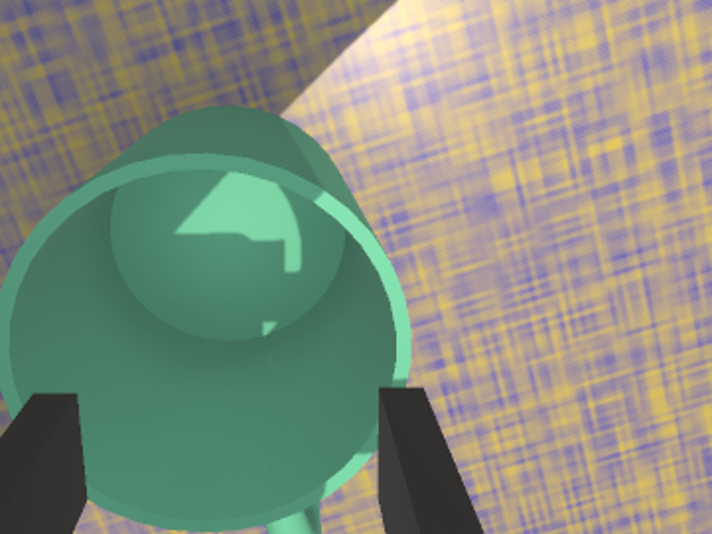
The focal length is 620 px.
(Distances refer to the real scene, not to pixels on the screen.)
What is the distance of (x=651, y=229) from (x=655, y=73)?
0.172ft

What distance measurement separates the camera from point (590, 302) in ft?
0.753

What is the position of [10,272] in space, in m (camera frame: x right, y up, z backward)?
(-0.065, -0.001, -0.111)

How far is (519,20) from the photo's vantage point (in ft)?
0.628

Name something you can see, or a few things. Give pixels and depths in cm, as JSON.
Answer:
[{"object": "mug", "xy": [212, 328], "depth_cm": 20.9}]

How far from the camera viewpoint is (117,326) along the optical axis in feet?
0.587

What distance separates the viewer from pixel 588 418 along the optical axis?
0.808 feet

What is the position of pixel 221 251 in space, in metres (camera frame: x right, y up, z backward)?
(-0.044, 0.005, -0.200)

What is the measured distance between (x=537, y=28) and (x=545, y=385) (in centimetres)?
12.5

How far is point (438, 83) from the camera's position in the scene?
19.5 cm

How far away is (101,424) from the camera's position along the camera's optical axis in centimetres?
14.6

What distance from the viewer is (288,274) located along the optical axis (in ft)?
0.676

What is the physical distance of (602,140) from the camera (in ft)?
0.686
